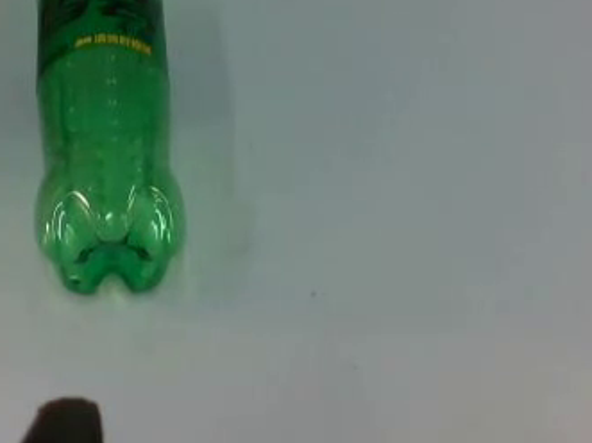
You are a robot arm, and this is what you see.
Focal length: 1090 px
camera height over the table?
The lens's height over the table is 39 centimeters.

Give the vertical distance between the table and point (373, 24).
Point (373, 24) is 0 centimeters above the table.

